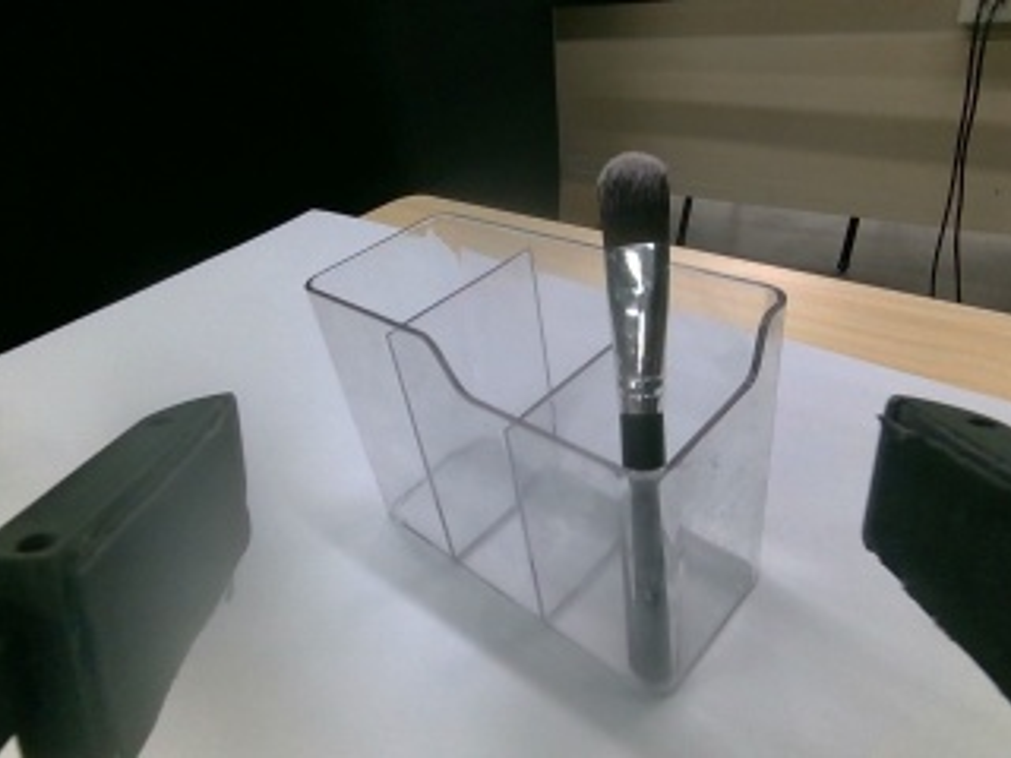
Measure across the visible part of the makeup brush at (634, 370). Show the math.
Actual span ≈ 14.0 cm
Edges: (633, 153), (636, 674)
Span in the image = sqrt((636 - 633)^2 + (674 - 153)^2) = 521 px
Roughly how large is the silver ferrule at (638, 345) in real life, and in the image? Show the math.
Actual span ≈ 4.4 cm
Edges: (638, 244), (638, 412)
Span in the image = 412 - 244 = 168 px
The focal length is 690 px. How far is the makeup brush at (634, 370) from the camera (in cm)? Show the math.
Depth = focal length * actual span / span in the image = 690 * 14.0 / 521 = 18.5 cm
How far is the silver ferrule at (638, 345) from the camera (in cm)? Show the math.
Depth = focal length * actual span / span in the image = 690 * 4.4 / 168 = 18.1 cm
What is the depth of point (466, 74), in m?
1.060
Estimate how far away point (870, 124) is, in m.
1.213
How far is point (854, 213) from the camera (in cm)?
131.2
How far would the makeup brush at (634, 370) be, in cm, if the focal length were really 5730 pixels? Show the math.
Depth = focal length * actual span / span in the image = 5730 * 14.0 / 521 = 154.0 cm
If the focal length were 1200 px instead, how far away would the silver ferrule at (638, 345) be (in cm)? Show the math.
Depth = focal length * actual span / span in the image = 1200 * 4.4 / 168 = 31.4 cm
